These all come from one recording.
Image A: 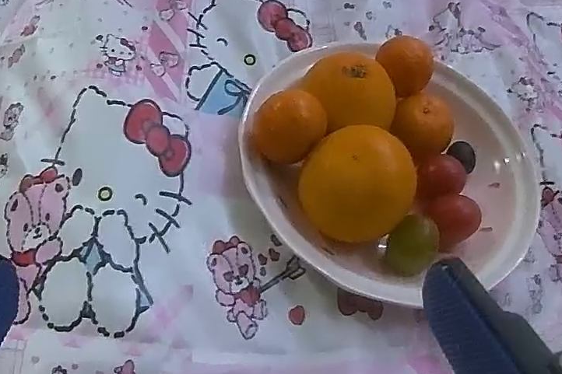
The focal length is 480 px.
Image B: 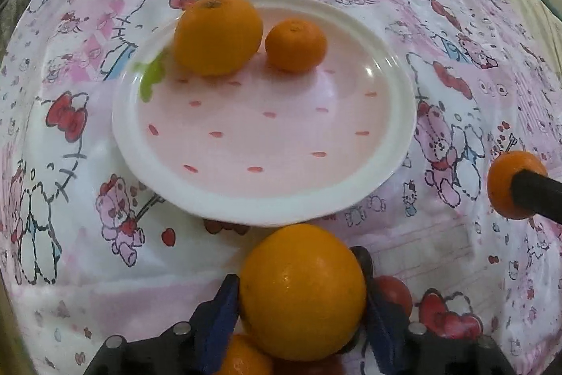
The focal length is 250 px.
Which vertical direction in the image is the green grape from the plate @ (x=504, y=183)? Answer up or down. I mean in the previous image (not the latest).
Down

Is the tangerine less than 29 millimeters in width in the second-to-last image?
No

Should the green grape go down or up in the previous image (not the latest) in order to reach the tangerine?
Up

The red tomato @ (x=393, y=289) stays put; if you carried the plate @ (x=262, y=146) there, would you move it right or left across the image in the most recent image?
Right

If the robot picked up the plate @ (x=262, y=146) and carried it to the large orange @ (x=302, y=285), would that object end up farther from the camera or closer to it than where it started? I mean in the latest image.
Closer

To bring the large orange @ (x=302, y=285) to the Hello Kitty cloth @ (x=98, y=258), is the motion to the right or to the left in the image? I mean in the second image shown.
Left

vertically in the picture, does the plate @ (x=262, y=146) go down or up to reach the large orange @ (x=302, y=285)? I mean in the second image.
Down

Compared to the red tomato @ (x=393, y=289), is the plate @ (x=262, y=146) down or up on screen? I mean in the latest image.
Up

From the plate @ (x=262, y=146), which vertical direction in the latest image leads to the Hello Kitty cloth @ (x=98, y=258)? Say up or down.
Down

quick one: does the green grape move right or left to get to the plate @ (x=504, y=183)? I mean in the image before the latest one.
Right

